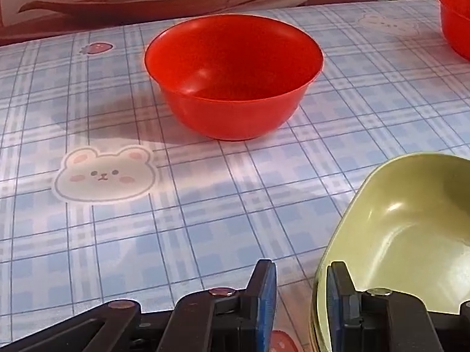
Should the camera pan right to bring the glossy green squarish plate at (x=445, y=230) to the centre of the shot? Yes.
If I push the glossy green squarish plate at (x=445, y=230) from its right side, will it move toward the centre or away from the centre of the photo? Toward the centre.
